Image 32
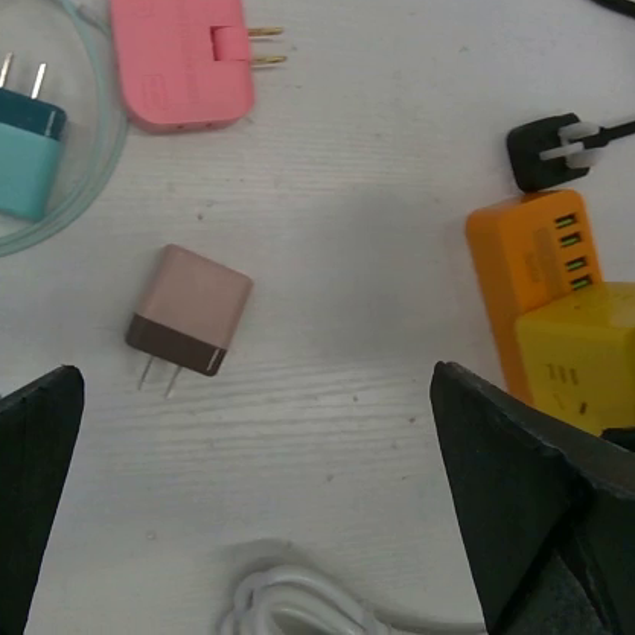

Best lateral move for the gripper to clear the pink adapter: right.
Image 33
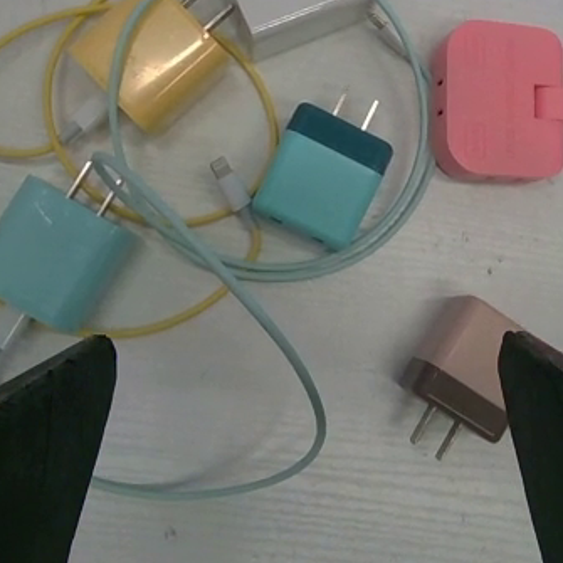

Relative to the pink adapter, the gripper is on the left.
